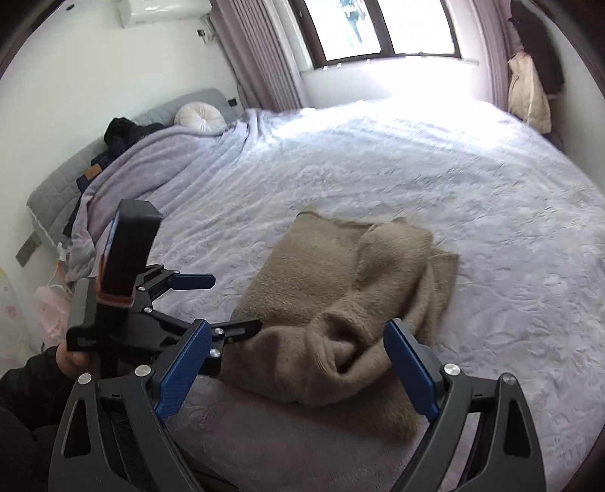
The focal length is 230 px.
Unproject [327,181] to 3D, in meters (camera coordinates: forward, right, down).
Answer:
(0.510, 0.071, -0.174)

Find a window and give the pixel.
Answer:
(381, 30)

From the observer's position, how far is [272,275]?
25.0 centimetres

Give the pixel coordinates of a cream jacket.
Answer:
(527, 94)

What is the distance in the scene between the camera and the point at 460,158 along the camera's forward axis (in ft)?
1.306

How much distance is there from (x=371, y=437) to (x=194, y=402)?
0.184 metres

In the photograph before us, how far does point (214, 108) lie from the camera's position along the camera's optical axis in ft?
4.197

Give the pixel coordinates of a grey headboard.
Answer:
[60,181]

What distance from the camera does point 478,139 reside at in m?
0.475

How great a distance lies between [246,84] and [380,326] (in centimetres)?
250.0

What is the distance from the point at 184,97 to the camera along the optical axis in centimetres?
124.2

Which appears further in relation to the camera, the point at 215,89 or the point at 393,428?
the point at 215,89

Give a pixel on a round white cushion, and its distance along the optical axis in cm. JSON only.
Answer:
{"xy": [200, 117], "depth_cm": 119.2}

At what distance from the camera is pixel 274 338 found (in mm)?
180

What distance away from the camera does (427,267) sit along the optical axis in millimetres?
207

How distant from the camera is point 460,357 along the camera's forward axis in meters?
0.156

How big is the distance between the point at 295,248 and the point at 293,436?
0.676ft

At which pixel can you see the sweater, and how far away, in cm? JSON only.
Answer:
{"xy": [340, 287], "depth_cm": 22.2}

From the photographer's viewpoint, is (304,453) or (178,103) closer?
(304,453)

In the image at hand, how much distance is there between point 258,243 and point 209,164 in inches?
28.16

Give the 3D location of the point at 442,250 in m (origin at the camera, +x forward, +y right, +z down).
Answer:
(0.246, 0.180, -0.009)
